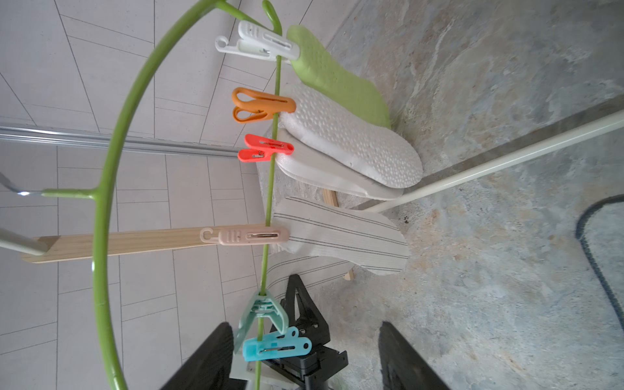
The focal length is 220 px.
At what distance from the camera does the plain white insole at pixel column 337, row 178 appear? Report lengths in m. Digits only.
0.242
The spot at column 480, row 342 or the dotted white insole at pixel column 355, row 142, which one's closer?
dotted white insole at pixel column 355, row 142
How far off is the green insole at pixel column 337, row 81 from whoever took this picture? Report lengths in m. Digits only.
0.258
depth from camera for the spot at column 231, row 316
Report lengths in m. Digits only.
0.731
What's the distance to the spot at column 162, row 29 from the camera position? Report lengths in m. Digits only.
0.414
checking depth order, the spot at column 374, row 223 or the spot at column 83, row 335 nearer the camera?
spot at column 374, row 223
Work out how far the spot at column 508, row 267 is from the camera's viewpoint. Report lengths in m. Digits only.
0.264
